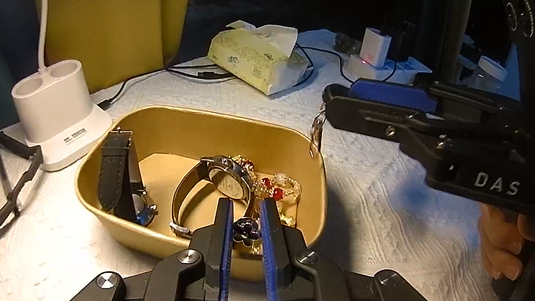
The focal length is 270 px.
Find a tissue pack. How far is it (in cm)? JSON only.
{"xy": [261, 56], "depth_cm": 32.9}
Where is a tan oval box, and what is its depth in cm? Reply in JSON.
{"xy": [173, 138], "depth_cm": 23.7}
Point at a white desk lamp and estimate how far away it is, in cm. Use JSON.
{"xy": [59, 118], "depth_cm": 24.1}
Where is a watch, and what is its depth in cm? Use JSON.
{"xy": [225, 173], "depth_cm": 20.0}
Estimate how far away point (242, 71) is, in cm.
34.6
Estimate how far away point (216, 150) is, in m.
0.237
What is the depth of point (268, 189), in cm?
20.8
